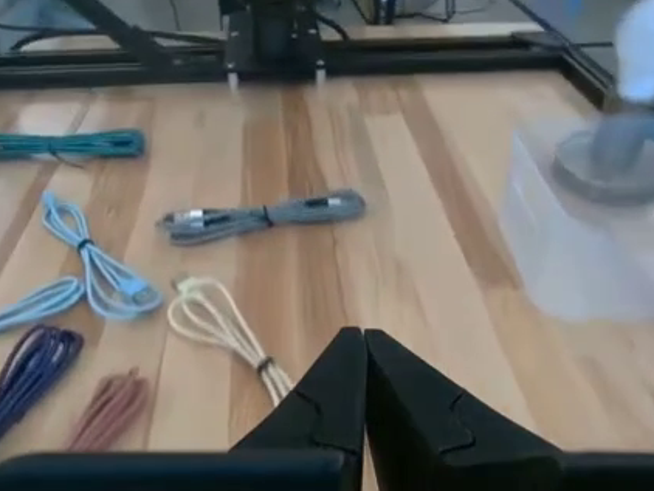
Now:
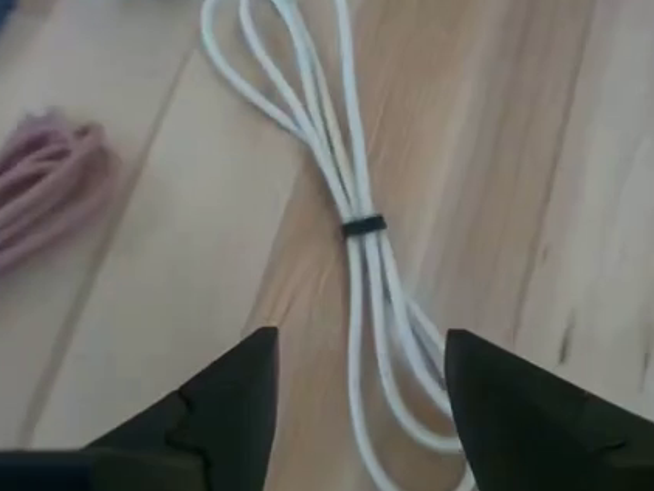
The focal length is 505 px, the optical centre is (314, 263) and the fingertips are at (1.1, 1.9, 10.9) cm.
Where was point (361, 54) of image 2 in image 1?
[241, 306]
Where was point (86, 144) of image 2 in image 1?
[132, 377]
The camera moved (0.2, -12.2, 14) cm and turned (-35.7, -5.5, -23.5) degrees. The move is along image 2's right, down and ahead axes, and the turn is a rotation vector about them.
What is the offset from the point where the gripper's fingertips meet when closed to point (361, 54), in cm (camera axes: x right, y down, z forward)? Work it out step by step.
Same point in image 1: (241, 306)
Lens distortion: small
Corrected for the turn = (241, 306) rotated by (35.7, 5.5, 23.5) degrees = (342, -57)
Shift in y = -57 - 54 = -111 px
Pixels from centre = -57 - 263 = -320 px
Depth = (focal length * move down - pixels from centre * move ahead) / shift = (505 * (-12.2) - (-320) * 14) / (-111) = (-6161 - (-4480)) / (-111) = -1681 / (-111) = 15.1 cm
Right of the camera = (x - centre x) * depth / focal length = (361 - 314) * 15.1 / 505 = 1.4 cm
Down from the camera = (y - centre y) * depth / focal length = (54 - 263) * 15.1 / 505 = -6.2 cm
Offset = (right, down, depth) - fingertips = (1.4, -6.2, 15.1) - (1.1, 1.9, 10.9) = (0.3, -8.1, 4.2) cm
If I closed now, would that point be between the fingertips? no
